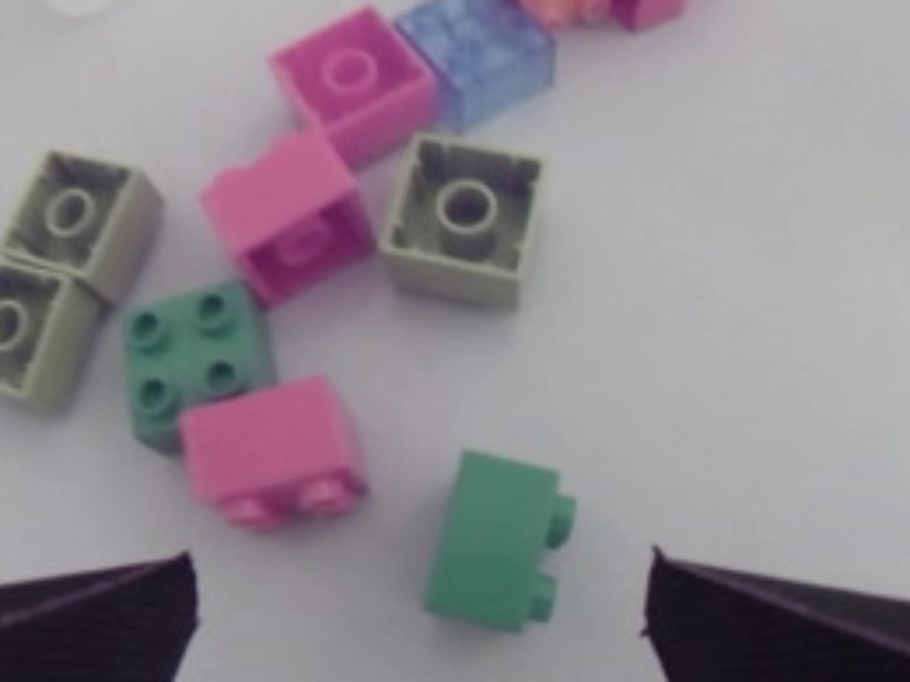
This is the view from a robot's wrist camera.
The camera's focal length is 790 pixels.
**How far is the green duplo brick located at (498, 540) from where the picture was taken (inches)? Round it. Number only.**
6

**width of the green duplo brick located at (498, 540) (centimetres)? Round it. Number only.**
2

